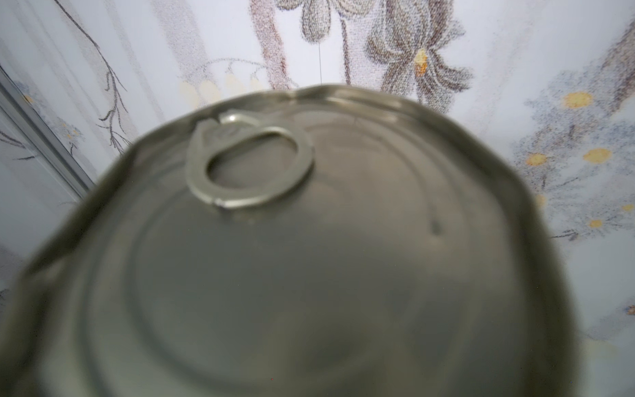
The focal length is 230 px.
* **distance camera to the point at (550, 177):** 215 mm.
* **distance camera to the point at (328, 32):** 214 mm.
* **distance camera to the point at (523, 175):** 224 mm.
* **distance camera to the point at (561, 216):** 232 mm.
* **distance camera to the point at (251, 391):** 65 mm.
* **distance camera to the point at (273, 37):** 234 mm.
